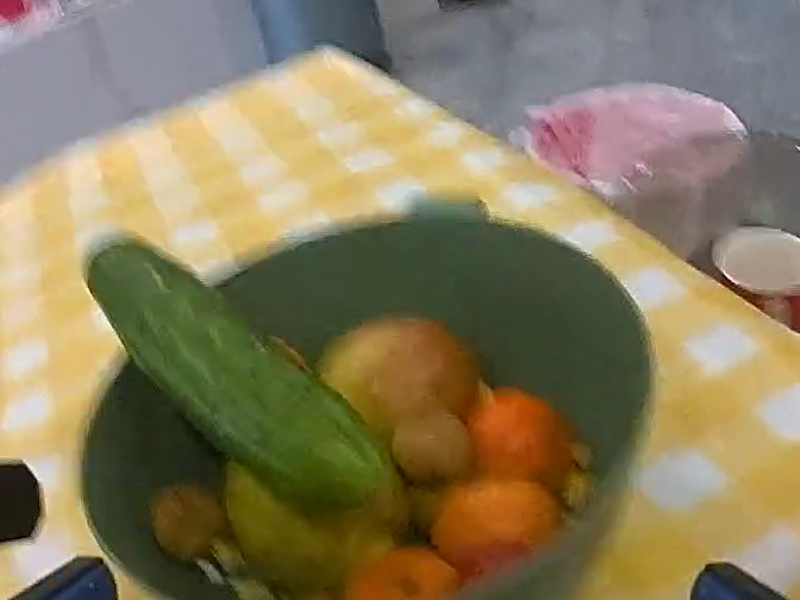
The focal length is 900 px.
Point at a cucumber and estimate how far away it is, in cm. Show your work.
Pixel: (237, 389)
Edge pixels: (195, 426), (266, 343)
Size in pixels = sqrt((266 - 195)^2 + (426 - 343)^2) = 109 px
Physical size: about 3.6 cm
Depth = focal length * physical size / size in pixels = 900 * 3.6 / 109 = 29.7 cm
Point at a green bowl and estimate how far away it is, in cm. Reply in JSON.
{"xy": [548, 320], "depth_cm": 33.9}
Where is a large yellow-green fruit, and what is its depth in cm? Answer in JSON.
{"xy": [297, 551], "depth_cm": 29.0}
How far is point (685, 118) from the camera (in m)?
0.935
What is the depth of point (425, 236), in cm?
35.7
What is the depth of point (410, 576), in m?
0.280
